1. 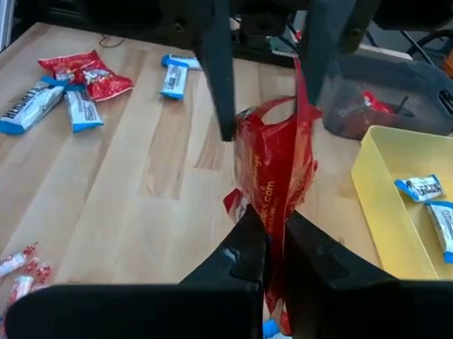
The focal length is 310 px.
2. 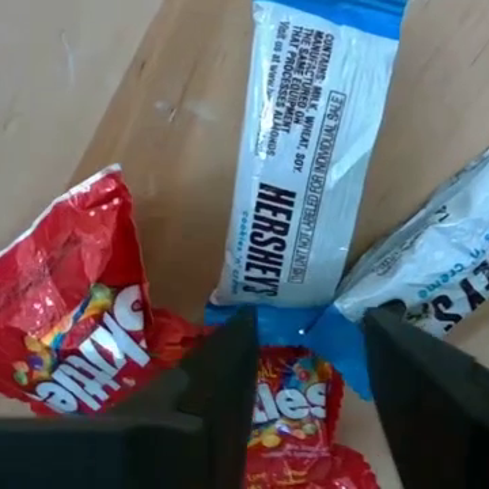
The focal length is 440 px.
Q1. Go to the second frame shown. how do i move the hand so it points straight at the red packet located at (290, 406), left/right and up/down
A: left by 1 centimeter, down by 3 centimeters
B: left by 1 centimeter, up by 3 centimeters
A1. A

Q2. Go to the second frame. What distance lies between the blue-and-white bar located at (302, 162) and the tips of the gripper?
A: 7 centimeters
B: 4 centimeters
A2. B

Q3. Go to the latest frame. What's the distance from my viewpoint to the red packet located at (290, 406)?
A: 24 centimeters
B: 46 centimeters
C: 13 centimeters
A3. C

